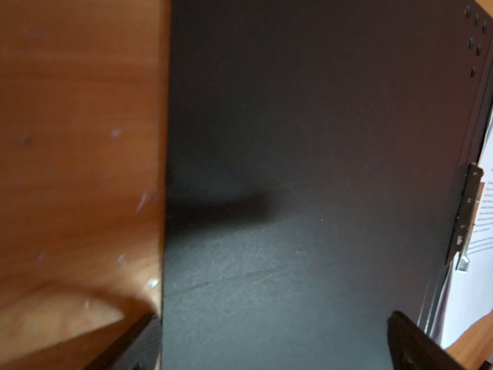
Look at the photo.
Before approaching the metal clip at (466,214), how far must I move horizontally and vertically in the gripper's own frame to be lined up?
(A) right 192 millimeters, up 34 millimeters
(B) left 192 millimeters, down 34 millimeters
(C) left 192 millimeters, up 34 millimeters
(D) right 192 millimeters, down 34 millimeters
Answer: D
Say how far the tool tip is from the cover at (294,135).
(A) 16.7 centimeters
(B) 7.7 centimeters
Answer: B
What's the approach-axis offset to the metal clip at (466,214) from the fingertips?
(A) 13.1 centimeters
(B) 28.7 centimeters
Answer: A
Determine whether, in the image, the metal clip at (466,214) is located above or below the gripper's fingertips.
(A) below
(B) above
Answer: B
